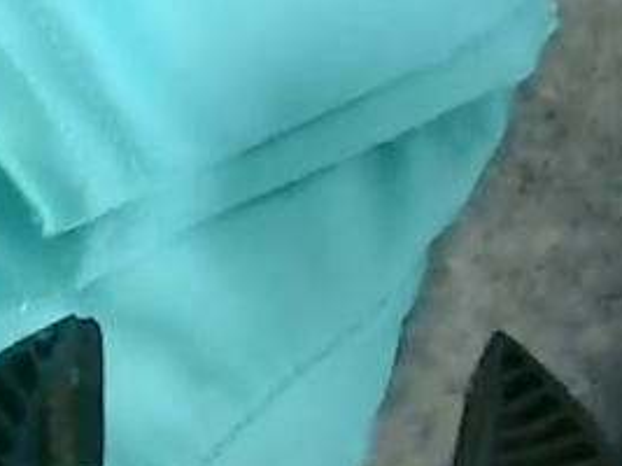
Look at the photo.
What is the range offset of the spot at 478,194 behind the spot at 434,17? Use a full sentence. From the camera, the spot at 478,194 is more distant than the spot at 434,17 by 1.6in.
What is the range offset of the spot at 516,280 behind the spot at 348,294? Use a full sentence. From the camera, the spot at 516,280 is more distant than the spot at 348,294 by 1.4in.
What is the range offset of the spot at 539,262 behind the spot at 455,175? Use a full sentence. From the camera, the spot at 539,262 is more distant than the spot at 455,175 by 1.2in.
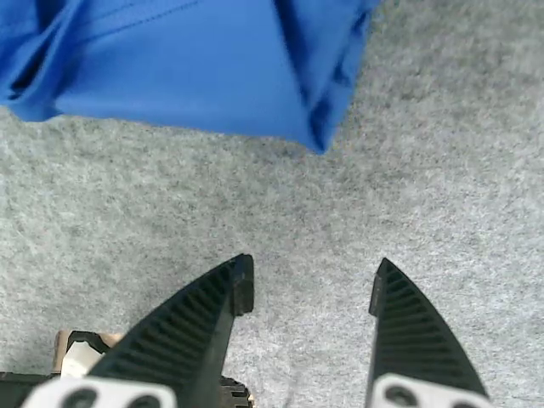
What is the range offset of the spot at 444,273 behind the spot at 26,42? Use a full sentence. From the camera, the spot at 444,273 is more distant than the spot at 26,42 by 1.9in.
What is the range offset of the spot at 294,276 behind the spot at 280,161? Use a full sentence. From the camera, the spot at 294,276 is more distant than the spot at 280,161 by 1.4in.
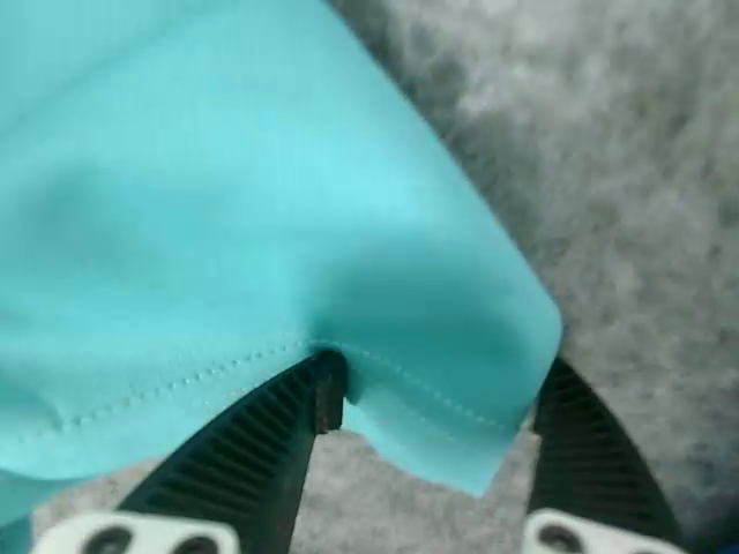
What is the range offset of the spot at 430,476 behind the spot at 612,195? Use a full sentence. From the camera, the spot at 430,476 is more distant than the spot at 612,195 by 1.4in.
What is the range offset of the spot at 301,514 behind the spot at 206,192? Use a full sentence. From the camera, the spot at 301,514 is more distant than the spot at 206,192 by 1.8in.
